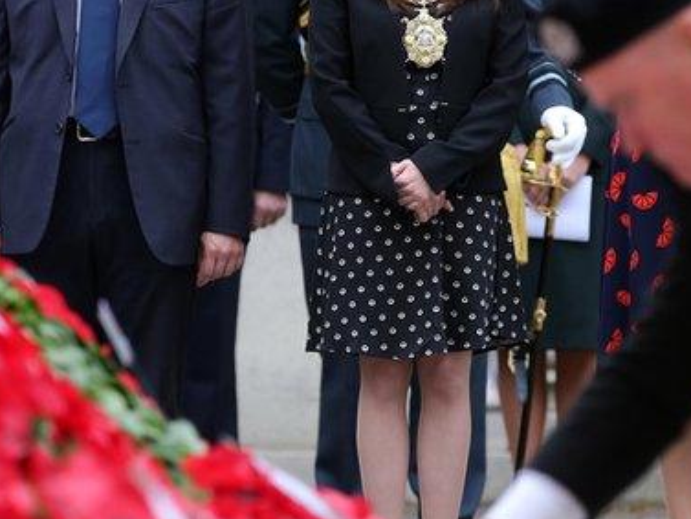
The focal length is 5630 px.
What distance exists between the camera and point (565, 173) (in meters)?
15.8

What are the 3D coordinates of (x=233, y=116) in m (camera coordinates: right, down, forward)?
(-0.28, -0.36, 14.22)

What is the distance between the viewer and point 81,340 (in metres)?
8.93

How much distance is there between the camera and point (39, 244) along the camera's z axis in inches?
549

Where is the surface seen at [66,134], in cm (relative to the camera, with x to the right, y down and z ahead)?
(-69, -31, 1404)

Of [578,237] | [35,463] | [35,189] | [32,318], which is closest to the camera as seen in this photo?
[35,463]

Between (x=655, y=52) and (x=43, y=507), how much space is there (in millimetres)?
942

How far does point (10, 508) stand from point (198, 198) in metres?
7.34

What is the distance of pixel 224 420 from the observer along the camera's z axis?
55.8 feet

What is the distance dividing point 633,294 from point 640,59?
6823 mm

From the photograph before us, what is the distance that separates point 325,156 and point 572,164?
697mm

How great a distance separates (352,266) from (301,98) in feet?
4.75

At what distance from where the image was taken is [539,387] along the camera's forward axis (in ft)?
56.5

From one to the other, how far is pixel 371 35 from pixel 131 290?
2.99 feet

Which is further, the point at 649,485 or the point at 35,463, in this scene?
the point at 649,485

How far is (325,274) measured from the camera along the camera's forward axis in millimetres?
14384

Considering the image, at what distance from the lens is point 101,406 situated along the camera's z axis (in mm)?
8098

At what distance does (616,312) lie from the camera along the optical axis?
13.9 metres

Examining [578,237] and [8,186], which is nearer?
[8,186]

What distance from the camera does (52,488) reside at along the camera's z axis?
22.0 ft

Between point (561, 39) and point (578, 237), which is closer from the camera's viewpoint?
point (561, 39)

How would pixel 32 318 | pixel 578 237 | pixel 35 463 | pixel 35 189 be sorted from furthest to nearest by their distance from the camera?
pixel 578 237
pixel 35 189
pixel 32 318
pixel 35 463

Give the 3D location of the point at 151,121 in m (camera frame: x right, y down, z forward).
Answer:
(-0.48, -0.34, 13.96)
